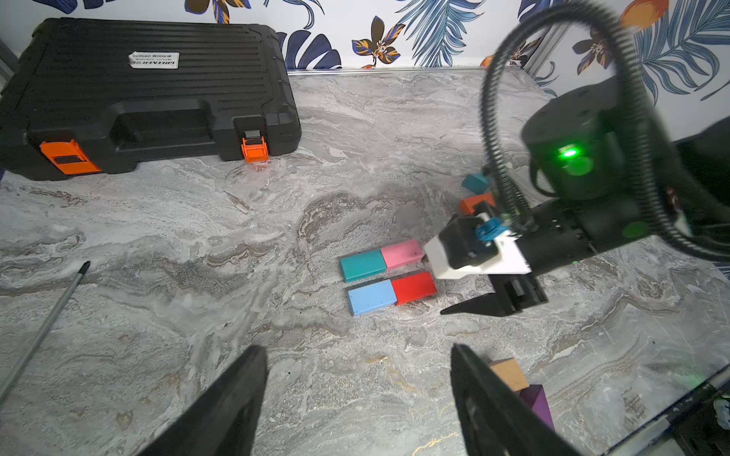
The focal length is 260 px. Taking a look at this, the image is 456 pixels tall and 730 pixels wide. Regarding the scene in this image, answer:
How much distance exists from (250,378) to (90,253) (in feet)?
1.244

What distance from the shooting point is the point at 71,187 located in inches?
13.92

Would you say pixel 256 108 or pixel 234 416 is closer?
pixel 234 416

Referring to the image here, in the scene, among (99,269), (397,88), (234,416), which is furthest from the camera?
(397,88)

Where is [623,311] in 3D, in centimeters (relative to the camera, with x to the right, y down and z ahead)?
(41.1, 14.0, 39.5)

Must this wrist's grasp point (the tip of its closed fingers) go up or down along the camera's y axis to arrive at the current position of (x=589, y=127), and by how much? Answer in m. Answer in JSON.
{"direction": "up", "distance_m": 0.105}

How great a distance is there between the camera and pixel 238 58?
1.415 ft

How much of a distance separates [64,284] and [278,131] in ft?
1.011

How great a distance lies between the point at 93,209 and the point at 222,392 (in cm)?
42.4

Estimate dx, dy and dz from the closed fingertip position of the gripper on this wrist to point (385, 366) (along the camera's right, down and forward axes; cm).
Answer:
(3.1, 11.9, 21.0)

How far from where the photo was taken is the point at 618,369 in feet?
1.145

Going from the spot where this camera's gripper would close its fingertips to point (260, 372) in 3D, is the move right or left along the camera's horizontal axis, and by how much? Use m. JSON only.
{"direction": "left", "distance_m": 0.035}

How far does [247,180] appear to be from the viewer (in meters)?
0.404

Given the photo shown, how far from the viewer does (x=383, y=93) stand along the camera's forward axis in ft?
1.887

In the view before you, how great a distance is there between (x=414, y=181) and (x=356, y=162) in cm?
10.9

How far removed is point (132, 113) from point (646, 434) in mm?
766

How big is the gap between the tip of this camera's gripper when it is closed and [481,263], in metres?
0.155

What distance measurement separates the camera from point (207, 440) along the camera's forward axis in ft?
0.200

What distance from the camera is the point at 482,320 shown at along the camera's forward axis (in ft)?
1.156

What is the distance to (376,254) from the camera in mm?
362

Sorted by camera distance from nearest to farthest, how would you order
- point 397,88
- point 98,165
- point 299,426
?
point 299,426, point 98,165, point 397,88

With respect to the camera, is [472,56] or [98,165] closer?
[98,165]

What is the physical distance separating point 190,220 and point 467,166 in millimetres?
481

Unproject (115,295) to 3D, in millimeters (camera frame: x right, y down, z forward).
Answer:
(-285, 88, 297)

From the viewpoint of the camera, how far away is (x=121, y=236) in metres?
0.331

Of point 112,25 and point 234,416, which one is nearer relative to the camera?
point 234,416

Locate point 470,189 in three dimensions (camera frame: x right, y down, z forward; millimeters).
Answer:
(204, -47, 470)
